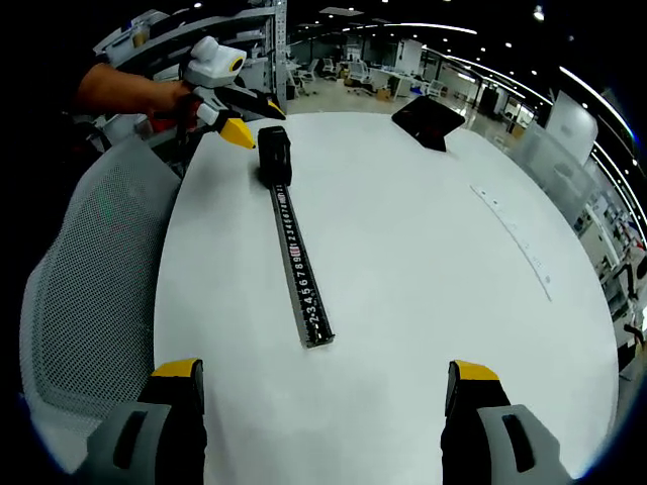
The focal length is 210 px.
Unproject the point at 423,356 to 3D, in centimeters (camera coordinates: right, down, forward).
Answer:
(9.3, 9.4, 17.4)

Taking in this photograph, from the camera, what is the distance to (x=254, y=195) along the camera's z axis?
0.974 feet

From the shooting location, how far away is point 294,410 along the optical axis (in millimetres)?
145

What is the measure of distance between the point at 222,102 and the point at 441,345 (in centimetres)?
37.4

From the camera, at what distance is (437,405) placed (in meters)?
0.145

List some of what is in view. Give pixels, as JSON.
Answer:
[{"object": "grey mesh chair", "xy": [91, 272]}]

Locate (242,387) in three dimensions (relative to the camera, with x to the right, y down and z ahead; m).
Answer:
(-0.074, 0.114, 0.152)

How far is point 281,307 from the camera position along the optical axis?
0.656 ft

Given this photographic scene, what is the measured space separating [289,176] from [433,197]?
0.761 ft

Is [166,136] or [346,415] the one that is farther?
[166,136]

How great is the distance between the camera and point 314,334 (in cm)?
17.3

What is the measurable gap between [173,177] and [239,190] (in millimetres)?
179

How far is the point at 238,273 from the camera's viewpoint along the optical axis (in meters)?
0.219

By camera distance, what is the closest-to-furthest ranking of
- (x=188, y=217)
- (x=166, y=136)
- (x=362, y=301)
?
(x=362, y=301), (x=188, y=217), (x=166, y=136)

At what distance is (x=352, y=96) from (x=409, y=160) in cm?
396.7

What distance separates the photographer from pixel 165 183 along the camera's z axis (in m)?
0.303

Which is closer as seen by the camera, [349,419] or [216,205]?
[349,419]

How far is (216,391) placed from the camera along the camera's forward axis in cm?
14.6
